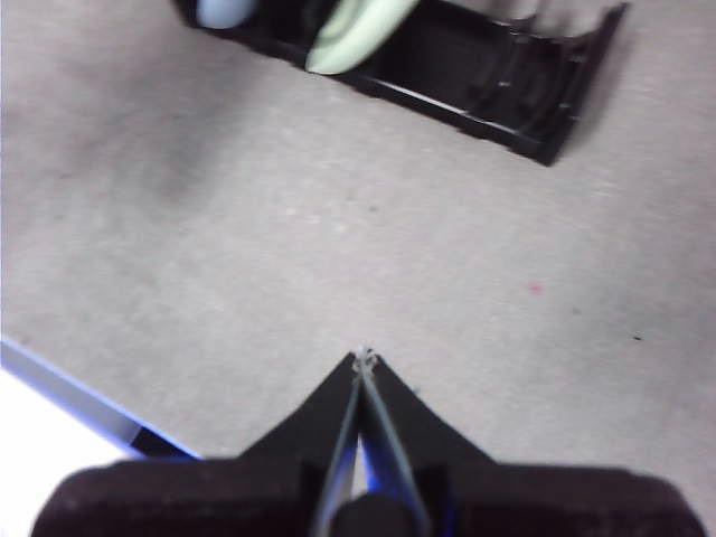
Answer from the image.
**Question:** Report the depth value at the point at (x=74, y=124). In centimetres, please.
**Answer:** 50.0 cm.

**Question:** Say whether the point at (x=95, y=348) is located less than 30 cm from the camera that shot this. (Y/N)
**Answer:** N.

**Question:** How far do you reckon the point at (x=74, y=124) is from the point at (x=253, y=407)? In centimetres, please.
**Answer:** 33.2 cm.

